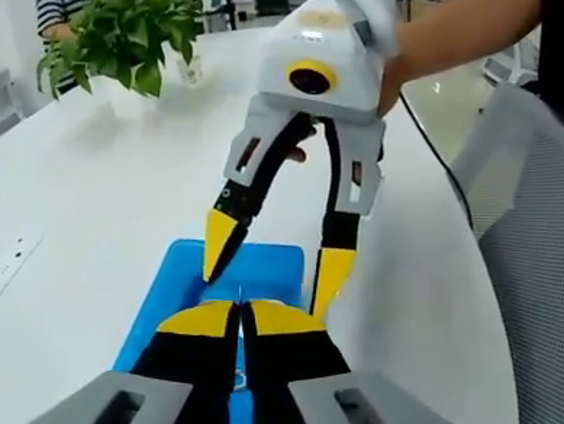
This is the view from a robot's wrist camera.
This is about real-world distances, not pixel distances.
For the log: distance between the spot at pixel x=470, y=250 and the spot at pixel x=9, y=2?
About 3485mm apart.

The spot at pixel x=58, y=359 — depth?
Depth: 219mm.

Which one is closer up, the spot at pixel x=177, y=327 or the spot at pixel x=9, y=2?
The spot at pixel x=177, y=327 is the nearer one.

Need the closer of the spot at pixel x=339, y=315 and the spot at pixel x=21, y=32 to the camera.
That would be the spot at pixel x=339, y=315.

Estimate how far from the lens the spot at pixel x=247, y=87 is.
Somewhere near 730mm.

i need the depth for the spot at pixel x=470, y=250
About 303mm from the camera.

